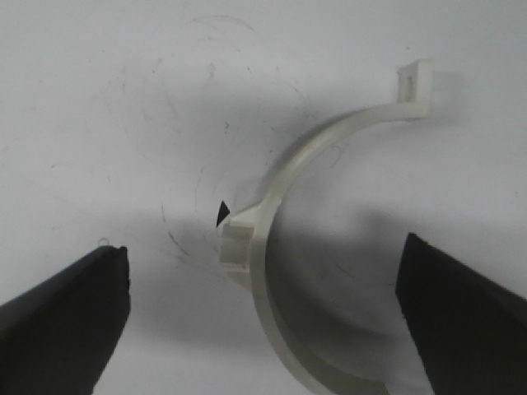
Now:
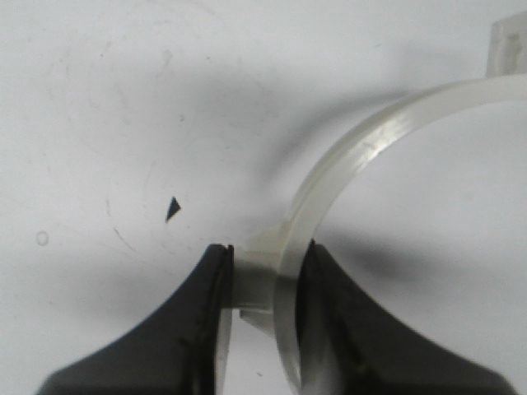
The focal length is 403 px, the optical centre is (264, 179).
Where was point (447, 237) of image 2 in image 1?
[495, 229]
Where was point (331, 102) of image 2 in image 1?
[368, 102]
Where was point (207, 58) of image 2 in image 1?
[249, 69]
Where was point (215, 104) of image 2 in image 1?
[257, 111]
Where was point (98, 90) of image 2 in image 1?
[150, 104]
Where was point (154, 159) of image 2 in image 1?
[203, 165]
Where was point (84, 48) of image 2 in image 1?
[137, 68]
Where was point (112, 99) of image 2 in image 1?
[163, 112]
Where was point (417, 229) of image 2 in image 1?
[463, 222]
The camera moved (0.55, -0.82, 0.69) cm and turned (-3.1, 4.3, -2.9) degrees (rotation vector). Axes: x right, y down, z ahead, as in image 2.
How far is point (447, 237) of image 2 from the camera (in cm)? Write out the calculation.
Match in image 1: (495, 229)
Lens distortion: small
Corrected for the turn = (495, 229) rotated by (3.1, -4.3, 2.9) degrees = (453, 216)
Parallax in y = 216 − 237 = -21 px
Pixels from centre = 216 − 179 = 37 px
Depth = (focal length × move down − pixels from centre × move ahead) / parallax = (403 × (-0.82) − 37 × 0.69) / (-21) = (-330.46 − 25.53) / (-21) = -355.99 / (-21) = 17.0 cm
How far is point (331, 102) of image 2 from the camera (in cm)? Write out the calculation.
Match in image 1: (368, 102)
Lens distortion: small
Corrected for the turn = (368, 102) rotated by (3.1, -4.3, 2.9) degrees = (342, 85)
Parallax in y = 85 − 102 = -17 px
Pixels from centre = 85 − 179 = -94 px
Depth = (focal length × move down − pixels from centre × move ahead) / parallax = (403 × (-0.82) − (-94) × 0.69) / (-17) = (-330.46 − (-64.86)) / (-17) = -265.6 / (-17) = 15.6 cm
